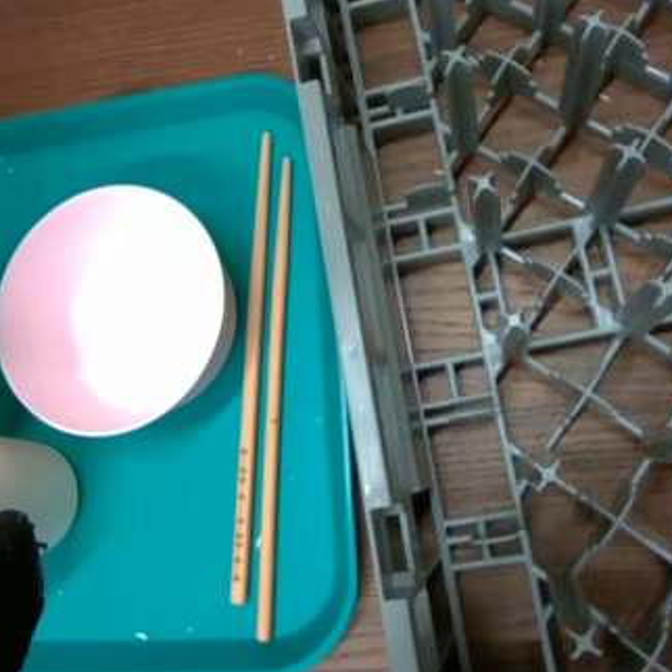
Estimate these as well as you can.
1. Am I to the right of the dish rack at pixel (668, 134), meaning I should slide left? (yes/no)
No
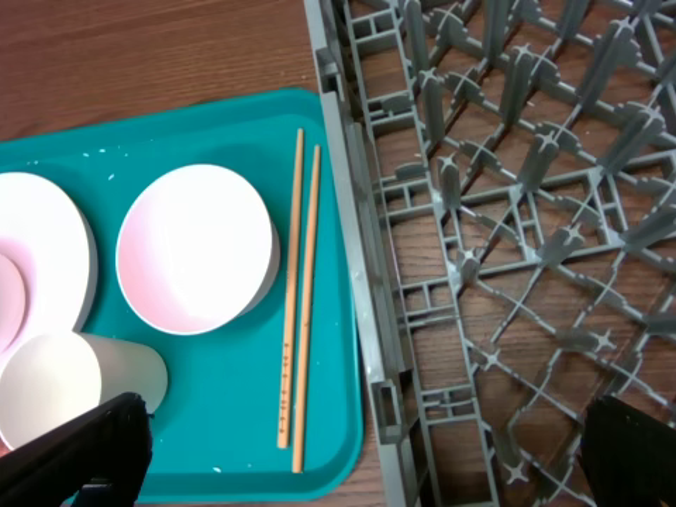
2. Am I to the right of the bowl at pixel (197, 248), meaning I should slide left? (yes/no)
Yes
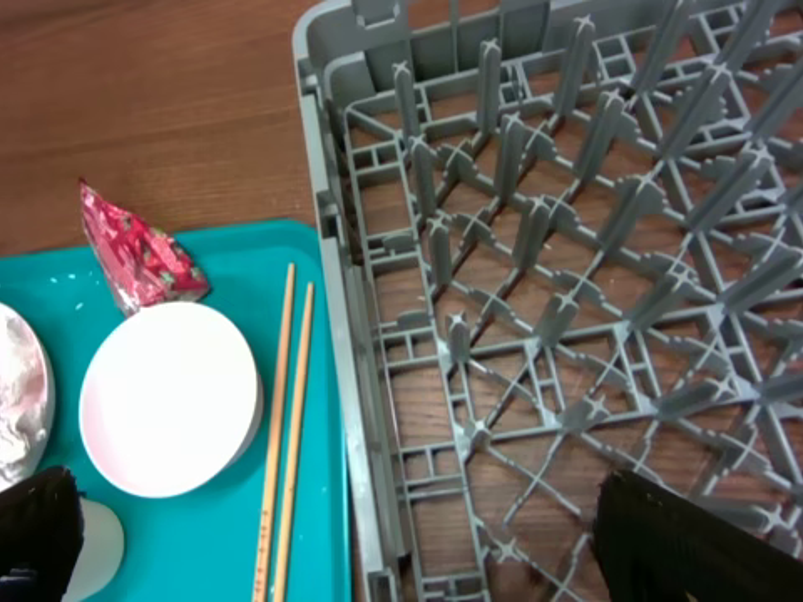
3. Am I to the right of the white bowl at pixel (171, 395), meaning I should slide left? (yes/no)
Yes
